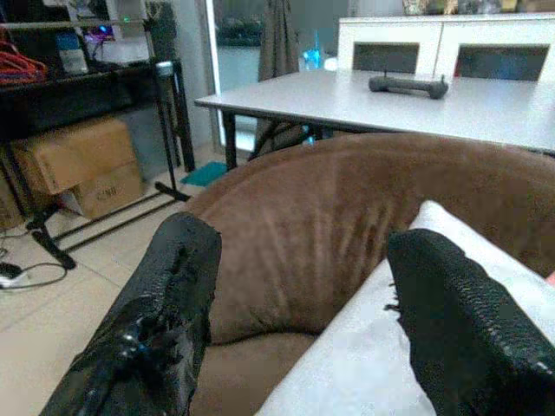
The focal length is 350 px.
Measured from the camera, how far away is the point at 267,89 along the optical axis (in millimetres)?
1007

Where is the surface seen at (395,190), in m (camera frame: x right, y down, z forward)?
(0.186, -0.026, 0.562)

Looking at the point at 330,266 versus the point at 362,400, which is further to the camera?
the point at 330,266

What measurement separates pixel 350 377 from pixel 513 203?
35.1cm

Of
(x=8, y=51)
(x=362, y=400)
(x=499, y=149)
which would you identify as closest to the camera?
(x=362, y=400)

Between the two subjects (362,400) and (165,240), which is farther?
(362,400)

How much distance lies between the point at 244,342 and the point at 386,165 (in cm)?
40.9

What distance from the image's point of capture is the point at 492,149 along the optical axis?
21.22 inches

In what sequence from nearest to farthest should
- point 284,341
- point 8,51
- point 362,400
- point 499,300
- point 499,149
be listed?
point 499,300 < point 362,400 < point 499,149 < point 284,341 < point 8,51

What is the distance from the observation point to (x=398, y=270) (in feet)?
0.328

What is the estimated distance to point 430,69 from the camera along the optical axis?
1.194m

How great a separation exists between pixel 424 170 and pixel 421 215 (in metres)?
0.231

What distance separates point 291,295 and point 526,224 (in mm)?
376

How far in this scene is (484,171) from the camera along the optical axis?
1.674ft

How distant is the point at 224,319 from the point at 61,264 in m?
1.165

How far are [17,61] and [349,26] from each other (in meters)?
1.192

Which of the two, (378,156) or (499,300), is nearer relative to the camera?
(499,300)

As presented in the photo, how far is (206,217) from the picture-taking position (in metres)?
0.598

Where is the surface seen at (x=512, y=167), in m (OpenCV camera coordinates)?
(0.332, -0.055, 0.498)

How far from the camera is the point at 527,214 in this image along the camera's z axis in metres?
0.459

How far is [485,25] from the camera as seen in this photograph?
41.76 inches

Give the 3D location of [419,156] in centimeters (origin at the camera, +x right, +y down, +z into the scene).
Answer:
(22.6, -8.1, 56.6)

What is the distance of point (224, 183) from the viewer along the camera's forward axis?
63.7cm
